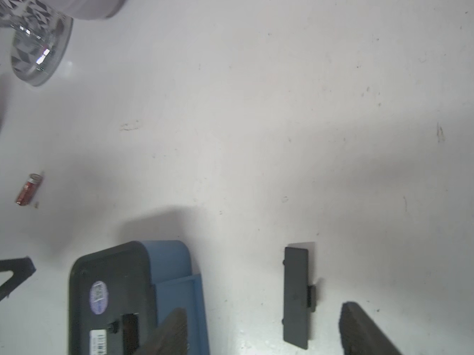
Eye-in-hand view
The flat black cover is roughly 1.9 cm across.
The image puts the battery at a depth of 31.5 cm.
